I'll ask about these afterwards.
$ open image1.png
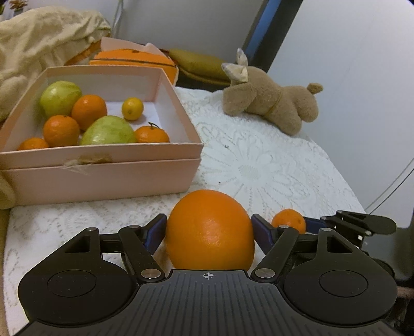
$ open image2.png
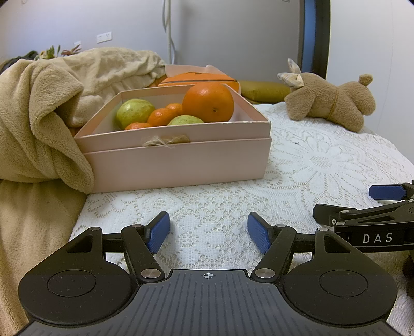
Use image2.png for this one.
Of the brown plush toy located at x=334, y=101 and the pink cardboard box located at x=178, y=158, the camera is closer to the pink cardboard box.
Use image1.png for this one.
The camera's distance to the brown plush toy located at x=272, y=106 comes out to 38.4cm.
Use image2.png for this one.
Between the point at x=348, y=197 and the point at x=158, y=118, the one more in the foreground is the point at x=348, y=197.
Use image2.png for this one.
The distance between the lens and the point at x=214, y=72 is 34.9cm.
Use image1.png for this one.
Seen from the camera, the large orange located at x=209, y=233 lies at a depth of 10.9cm.
